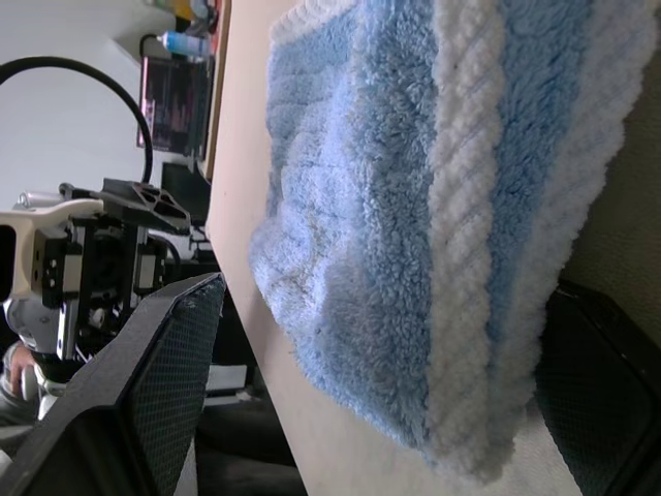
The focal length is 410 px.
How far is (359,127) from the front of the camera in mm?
72

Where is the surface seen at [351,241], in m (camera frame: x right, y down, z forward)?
(0.005, -0.001, 0.074)

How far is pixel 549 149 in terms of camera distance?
6.2 cm

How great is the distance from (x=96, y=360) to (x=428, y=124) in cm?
6.5

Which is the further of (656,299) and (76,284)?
(76,284)

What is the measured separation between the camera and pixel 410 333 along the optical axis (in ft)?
0.229

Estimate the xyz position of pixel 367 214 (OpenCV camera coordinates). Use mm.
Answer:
(7, -6, 73)

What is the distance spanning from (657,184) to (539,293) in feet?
0.089

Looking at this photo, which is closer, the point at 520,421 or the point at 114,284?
the point at 520,421

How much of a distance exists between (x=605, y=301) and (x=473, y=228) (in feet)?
0.098

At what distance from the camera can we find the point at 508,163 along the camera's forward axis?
63 mm

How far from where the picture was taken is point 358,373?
0.239 ft

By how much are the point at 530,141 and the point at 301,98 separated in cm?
9.2

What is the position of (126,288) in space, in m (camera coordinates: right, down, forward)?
(-0.107, 0.022, 0.217)

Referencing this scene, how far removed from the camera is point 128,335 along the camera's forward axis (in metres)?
0.067

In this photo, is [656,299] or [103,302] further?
[103,302]

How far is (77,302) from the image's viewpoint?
20.6cm

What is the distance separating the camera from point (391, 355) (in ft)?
0.233

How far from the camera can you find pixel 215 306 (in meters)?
0.095

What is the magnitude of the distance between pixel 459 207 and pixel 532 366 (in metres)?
0.033

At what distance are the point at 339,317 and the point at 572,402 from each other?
43 mm
